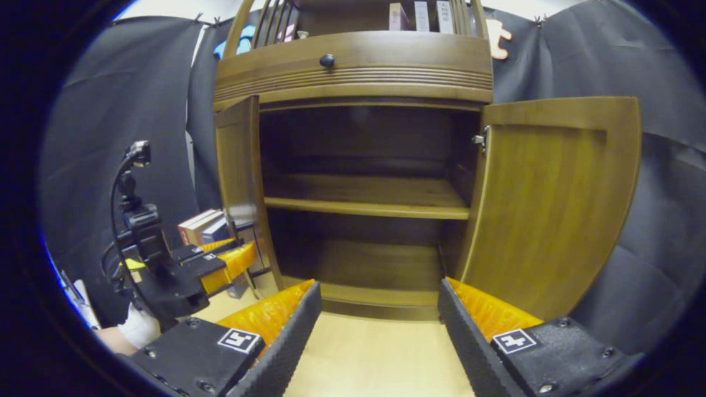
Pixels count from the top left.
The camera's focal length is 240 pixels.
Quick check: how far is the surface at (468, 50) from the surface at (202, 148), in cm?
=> ~114.0 centimeters
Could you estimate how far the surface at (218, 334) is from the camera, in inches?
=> ~2.8 inches
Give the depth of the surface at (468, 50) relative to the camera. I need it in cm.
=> ~28.6 centimeters
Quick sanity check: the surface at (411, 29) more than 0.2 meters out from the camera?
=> Yes
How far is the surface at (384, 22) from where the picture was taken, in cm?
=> ~60.4 centimeters
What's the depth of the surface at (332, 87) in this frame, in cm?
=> ~36.7 centimeters
